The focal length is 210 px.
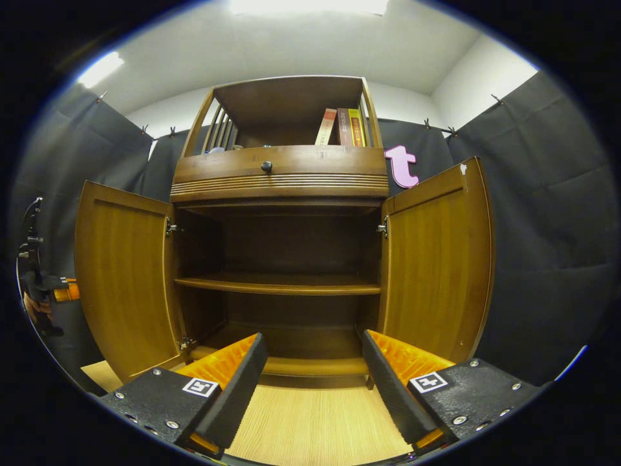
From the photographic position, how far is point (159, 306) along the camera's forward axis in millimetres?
388

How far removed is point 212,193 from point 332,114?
0.543 meters

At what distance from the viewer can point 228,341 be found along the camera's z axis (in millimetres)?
589

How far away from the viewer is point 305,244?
81.1 cm

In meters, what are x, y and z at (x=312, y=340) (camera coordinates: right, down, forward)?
(0.008, 0.450, 0.670)

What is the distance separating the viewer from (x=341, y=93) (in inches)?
24.91

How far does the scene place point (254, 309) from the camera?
79.0cm

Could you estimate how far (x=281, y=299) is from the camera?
799mm

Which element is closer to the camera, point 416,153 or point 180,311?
point 180,311

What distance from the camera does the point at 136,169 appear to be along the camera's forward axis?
93.4 centimetres

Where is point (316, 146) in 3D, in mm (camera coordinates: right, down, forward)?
(16, -239, 466)

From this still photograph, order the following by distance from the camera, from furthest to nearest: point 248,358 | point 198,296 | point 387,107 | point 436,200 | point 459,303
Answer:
point 387,107, point 198,296, point 436,200, point 459,303, point 248,358

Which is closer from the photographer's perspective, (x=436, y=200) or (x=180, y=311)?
(x=436, y=200)

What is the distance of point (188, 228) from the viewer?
1.803ft

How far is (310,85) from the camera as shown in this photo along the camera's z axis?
592mm

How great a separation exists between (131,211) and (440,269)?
590 millimetres

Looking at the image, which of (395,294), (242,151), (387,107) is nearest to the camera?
(395,294)

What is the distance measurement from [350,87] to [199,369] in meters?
0.903

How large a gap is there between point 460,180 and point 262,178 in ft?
1.298

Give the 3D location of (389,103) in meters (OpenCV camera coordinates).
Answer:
(0.759, -1.402, 1.495)

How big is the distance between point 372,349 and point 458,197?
8.72 inches

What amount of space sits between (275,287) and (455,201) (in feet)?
1.386

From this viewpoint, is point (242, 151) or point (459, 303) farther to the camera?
point (242, 151)
